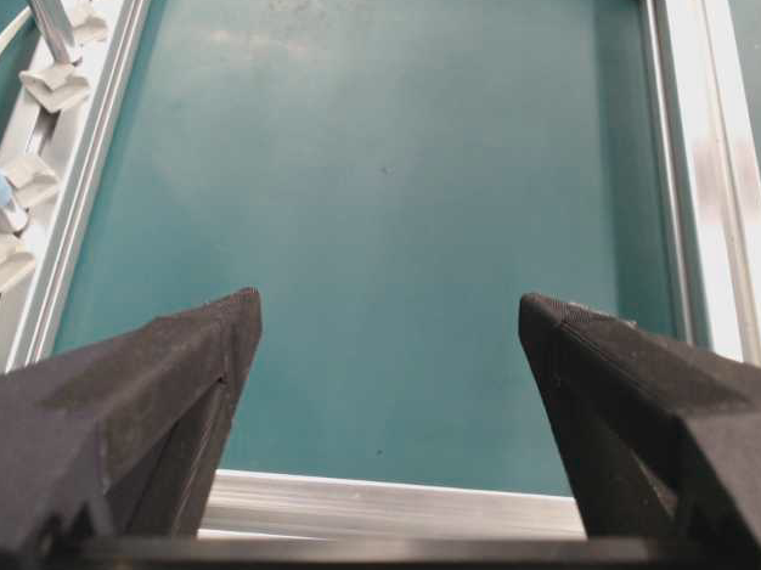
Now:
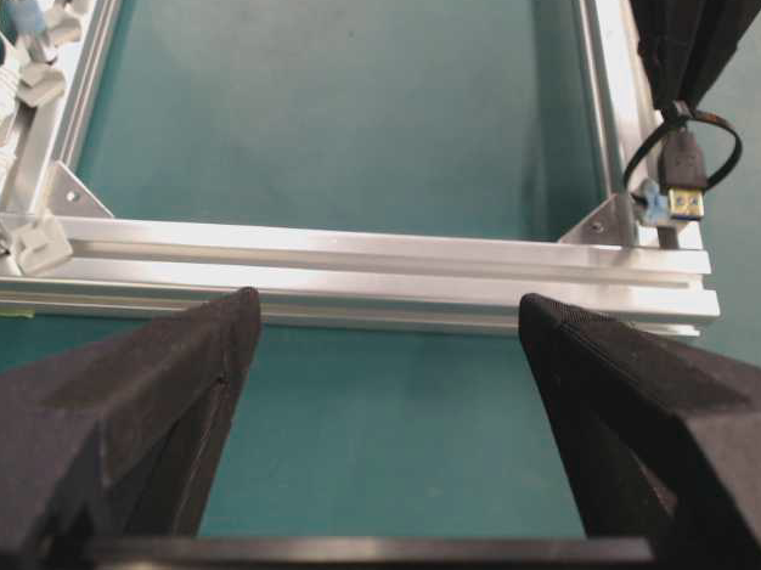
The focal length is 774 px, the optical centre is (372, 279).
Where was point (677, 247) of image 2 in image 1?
out of view
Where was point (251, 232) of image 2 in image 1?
[253, 480]
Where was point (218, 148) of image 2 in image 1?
hidden
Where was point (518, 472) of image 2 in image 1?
out of view
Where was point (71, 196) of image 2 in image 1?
hidden
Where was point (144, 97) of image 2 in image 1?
[136, 256]
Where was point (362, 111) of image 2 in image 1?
[397, 276]
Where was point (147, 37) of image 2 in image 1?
[144, 172]
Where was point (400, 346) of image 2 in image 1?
out of view
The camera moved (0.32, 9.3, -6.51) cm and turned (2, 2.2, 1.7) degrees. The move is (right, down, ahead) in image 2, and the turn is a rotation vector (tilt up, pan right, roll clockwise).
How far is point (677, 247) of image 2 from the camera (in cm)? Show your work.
Match in image 1: out of view, so can't triangulate
Estimated depth ≈ 31.8 cm
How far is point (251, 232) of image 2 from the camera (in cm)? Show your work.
Match in image 1: (253, 480)
Lens distortion: small
Without the rotation = (253, 480) rotated by (-2, -2.2, -1.7) degrees = (228, 515)
Parallax in y = 515 - 232 = 283 px
Pixels from centre = 515 - 279 = 236 px
Depth = (focal length × move down - pixels from centre × move ahead) / parallax = (774 × 9.3 - 236 × (-6.51)) / 283 = (7198.2 - (-1536.36)) / 283 = 8734.56 / 283 = 30.9 cm
